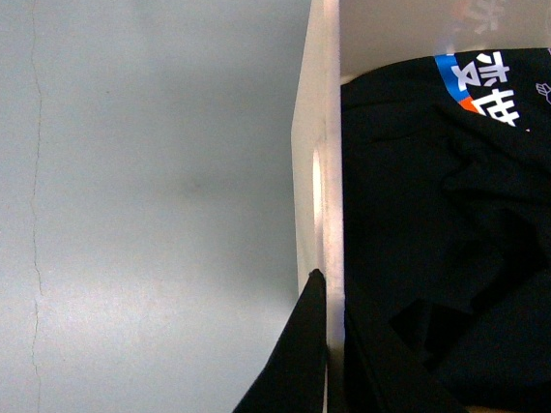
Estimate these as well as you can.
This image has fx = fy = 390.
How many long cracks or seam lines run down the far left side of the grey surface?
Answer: Just one
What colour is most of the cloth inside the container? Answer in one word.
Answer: Black
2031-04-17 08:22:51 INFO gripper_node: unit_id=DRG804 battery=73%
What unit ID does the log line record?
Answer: DRG804
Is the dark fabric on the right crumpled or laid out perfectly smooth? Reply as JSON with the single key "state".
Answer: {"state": "crumpled"}
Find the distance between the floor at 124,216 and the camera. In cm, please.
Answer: 33.1 centimeters
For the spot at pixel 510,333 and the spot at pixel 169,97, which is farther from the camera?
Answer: the spot at pixel 169,97
